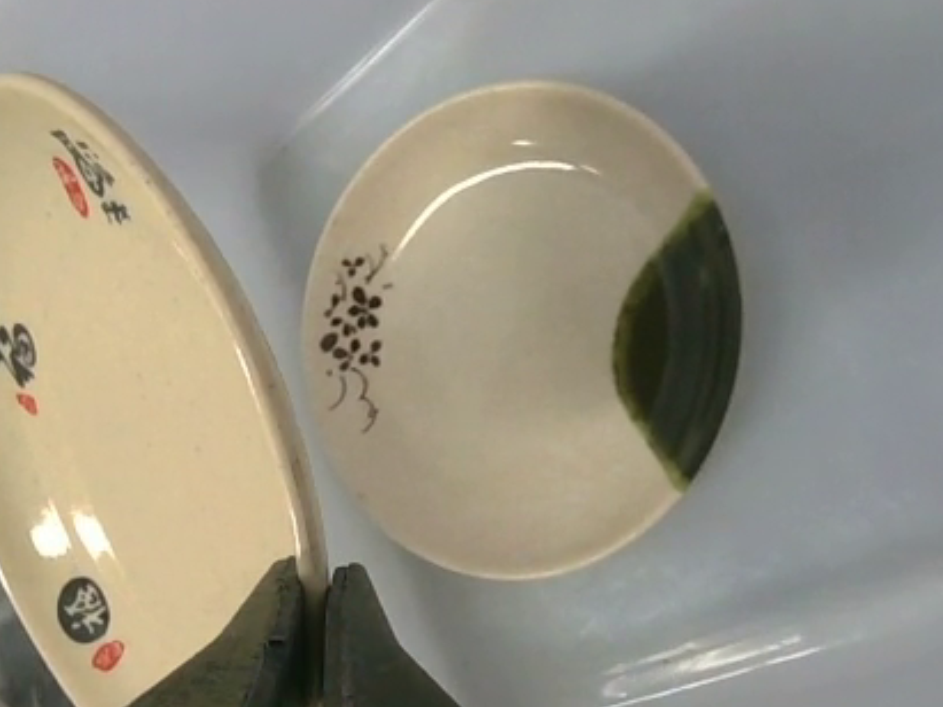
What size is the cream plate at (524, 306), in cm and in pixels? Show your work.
True span ≈ 14.7 cm
Opposite edges: (465, 96), (582, 563)
Apparent span = √((582 − 465)² + (563 − 96)²) = 481 px
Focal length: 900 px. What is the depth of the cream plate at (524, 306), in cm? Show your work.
Distance = focal length × true span ÷ apparent span = 900 × 14.7 ÷ 481 = 27.5 cm
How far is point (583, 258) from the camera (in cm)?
26.8
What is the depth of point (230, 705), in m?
0.087
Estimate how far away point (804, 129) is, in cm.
23.8
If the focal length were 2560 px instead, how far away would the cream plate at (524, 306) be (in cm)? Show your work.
Distance = focal length × true span ÷ apparent span = 2560 × 14.7 ÷ 481 = 78.2 cm
